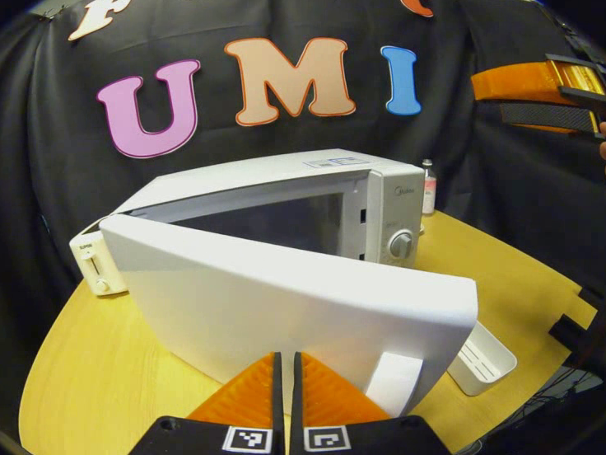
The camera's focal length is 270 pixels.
I'd like the distance from the camera to the toaster located at (95, 264). Measure in m.
Answer:
0.437 metres
Is it the case that the point at (191, 370) is closer to the camera than the point at (286, 284)?
Answer:
No
Quick check: how far is the toaster located at (95, 264) from the microwave door located at (288, 305) in m?
Answer:
0.540 metres
Any idea how far the point at (191, 370) is from the point at (384, 112) in m?
Answer:
0.901 metres
the point at (107, 384) or the microwave door located at (288, 305) nearer to camera
Answer:
The microwave door located at (288, 305)
Is the point at (300, 344) or is the point at (118, 205) the farther one from the camera?
Answer:
The point at (118, 205)
Guess how far the point at (384, 112) is from the lens. Measure in m.
Answer:
0.748 metres
